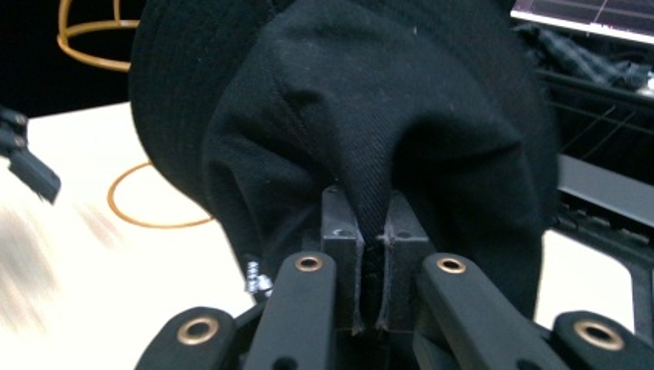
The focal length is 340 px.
1. closer to camera: pixel (x=372, y=312) or pixel (x=59, y=147)?
Pixel (x=372, y=312)
2. closer to camera: pixel (x=350, y=87) or pixel (x=179, y=238)?
Pixel (x=350, y=87)
3. closer to camera: pixel (x=344, y=295) or pixel (x=116, y=349)?
Pixel (x=344, y=295)
4. closer to camera: pixel (x=147, y=261) or the hat at (x=347, y=99)?
The hat at (x=347, y=99)
